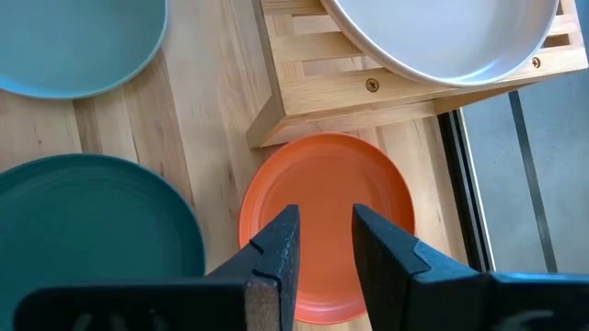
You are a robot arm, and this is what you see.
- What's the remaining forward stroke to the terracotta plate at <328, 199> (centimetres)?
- ~20.3 cm
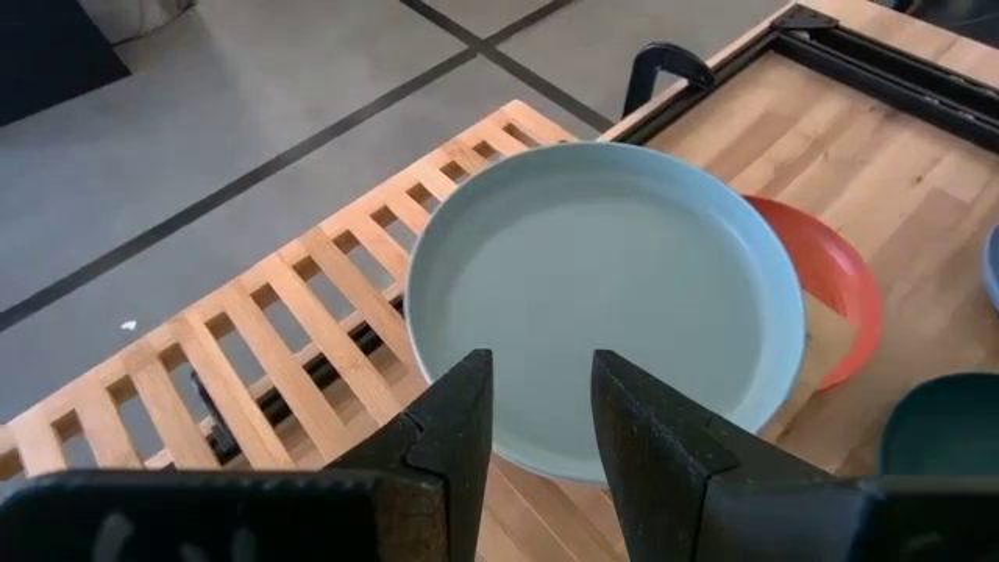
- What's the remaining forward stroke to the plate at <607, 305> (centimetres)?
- ~14.1 cm
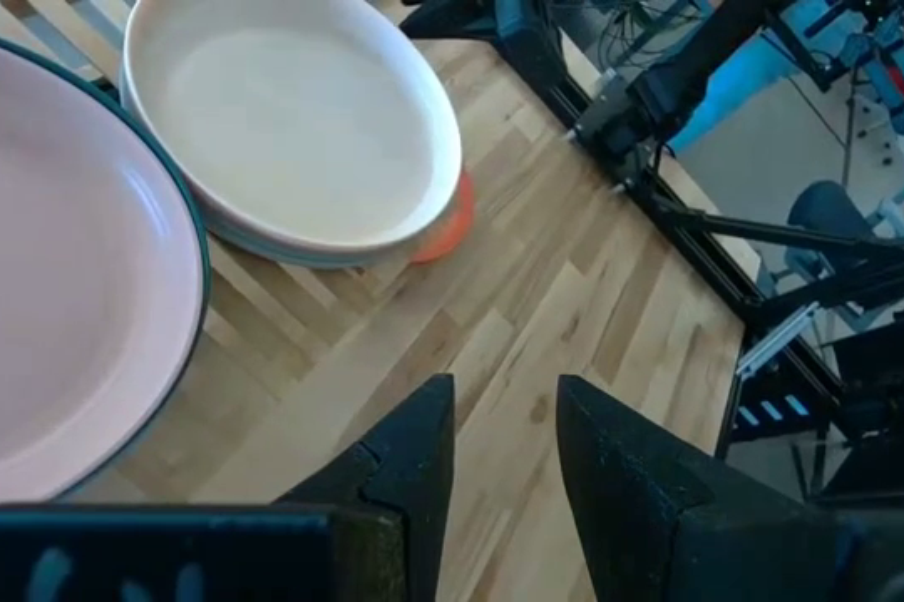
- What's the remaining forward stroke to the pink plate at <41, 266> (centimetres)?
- ~11.6 cm
